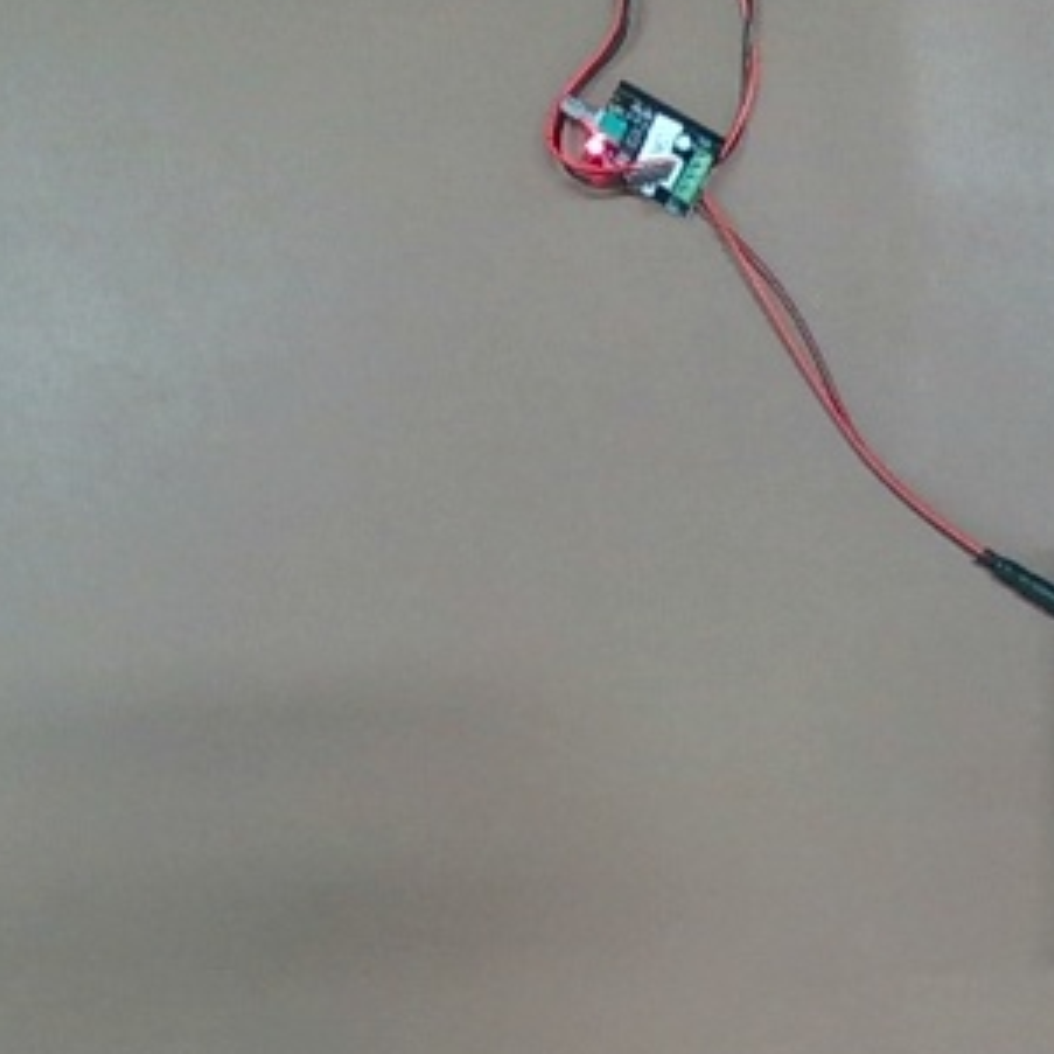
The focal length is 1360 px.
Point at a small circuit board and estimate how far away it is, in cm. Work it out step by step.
Pixel: (646, 134)
Edge pixels: (596, 116), (706, 179)
Size in the image = √((706 − 596)² + (179 − 116)²) = 127 px
Actual size ≈ 5.0 cm
Distance = focal length × actual size ÷ size in the image = 1360 × 5.0 ÷ 127 = 53.5 cm
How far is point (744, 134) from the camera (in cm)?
55.4
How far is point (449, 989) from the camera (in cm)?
63.1
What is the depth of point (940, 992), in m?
0.623
